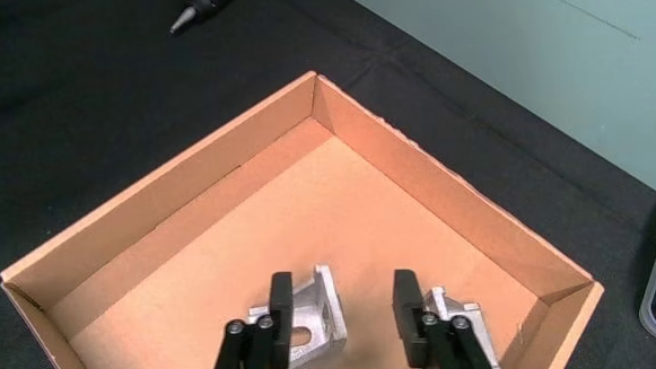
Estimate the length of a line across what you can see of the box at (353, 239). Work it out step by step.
Physical size ≈ 24.3 cm
Opposite edges: (52, 239), (541, 239)
Apparent size = 541 - 52 = 489 px
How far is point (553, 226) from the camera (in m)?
0.284
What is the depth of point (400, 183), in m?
0.286
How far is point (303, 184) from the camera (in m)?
0.282
